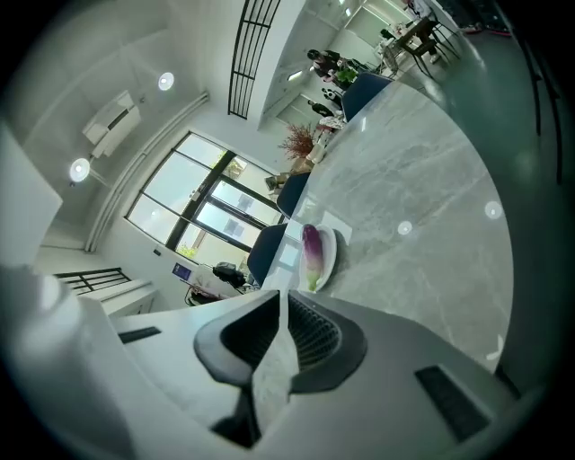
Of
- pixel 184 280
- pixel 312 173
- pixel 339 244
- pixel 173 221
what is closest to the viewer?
pixel 339 244

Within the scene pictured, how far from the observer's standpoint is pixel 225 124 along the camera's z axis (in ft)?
12.35

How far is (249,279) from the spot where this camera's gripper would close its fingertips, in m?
3.82

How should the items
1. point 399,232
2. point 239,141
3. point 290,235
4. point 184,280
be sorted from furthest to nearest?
1. point 239,141
2. point 184,280
3. point 290,235
4. point 399,232

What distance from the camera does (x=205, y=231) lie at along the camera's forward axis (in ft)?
11.12

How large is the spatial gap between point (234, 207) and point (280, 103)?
4.71 meters

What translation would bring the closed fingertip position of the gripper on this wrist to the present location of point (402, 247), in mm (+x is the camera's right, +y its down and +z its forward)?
(159, -24, 37)

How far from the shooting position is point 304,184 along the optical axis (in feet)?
2.99

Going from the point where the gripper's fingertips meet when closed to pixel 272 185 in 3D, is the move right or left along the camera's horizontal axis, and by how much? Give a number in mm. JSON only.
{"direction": "left", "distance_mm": 347}

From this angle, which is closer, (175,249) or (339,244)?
(339,244)

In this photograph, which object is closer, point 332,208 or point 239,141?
point 332,208

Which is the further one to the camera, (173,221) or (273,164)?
(273,164)

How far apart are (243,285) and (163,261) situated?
2146 millimetres

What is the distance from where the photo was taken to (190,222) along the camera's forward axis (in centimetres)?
324.6

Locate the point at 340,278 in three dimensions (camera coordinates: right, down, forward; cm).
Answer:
(9.6, 9.5, 22.1)

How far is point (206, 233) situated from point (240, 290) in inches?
70.89

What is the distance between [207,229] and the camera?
3.42 m

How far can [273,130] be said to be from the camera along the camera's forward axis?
14.072ft

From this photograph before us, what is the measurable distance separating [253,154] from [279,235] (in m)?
4.00

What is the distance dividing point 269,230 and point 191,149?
189.06 inches

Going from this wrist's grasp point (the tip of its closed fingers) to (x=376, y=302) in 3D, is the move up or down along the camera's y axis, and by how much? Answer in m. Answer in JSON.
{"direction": "down", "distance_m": 0.045}

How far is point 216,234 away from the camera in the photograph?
3.48m

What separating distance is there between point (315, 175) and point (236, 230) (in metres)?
3.39

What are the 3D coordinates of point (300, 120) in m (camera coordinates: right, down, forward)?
(0.623, -4.387, 4.835)

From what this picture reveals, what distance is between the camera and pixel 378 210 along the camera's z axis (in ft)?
0.69

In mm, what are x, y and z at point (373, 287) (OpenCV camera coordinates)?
(120, 84, 157)

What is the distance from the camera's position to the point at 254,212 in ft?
12.94
